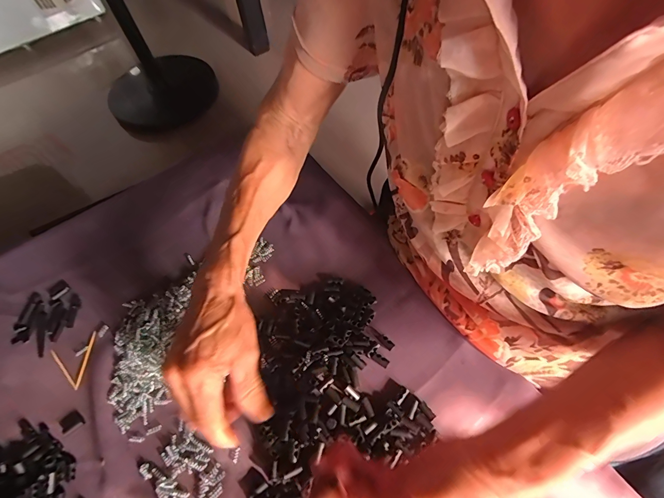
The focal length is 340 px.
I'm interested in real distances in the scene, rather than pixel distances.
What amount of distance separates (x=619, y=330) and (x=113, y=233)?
57.4 centimetres

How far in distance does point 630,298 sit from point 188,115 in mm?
1454

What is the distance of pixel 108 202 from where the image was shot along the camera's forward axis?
1.582 ft

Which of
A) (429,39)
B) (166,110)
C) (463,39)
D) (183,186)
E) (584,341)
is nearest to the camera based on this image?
(463,39)

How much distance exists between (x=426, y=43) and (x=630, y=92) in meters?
0.108

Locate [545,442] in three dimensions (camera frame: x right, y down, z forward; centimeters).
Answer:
(14.2, 12.8, 22.8)

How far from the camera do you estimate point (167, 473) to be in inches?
12.80

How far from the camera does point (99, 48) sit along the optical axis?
162.7 cm

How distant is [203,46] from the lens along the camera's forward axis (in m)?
1.685

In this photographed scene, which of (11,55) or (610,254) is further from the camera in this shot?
(11,55)

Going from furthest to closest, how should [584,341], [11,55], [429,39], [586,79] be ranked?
[11,55] > [584,341] > [429,39] > [586,79]

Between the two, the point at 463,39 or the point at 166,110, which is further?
the point at 166,110

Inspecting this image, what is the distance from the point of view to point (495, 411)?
33.7 centimetres

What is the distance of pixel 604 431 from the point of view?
0.752 feet

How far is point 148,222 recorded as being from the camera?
0.477m

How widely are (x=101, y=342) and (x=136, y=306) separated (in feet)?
0.167

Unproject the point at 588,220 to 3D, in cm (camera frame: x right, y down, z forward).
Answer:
(14.5, -1.6, 19.5)

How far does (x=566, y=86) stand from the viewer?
0.153 m

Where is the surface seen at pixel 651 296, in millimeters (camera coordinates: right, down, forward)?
(194, 29, 209)

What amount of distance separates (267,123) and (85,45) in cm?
179.6

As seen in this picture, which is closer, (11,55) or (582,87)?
(582,87)

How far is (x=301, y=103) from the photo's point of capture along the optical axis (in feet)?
1.109

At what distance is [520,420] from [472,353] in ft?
0.387
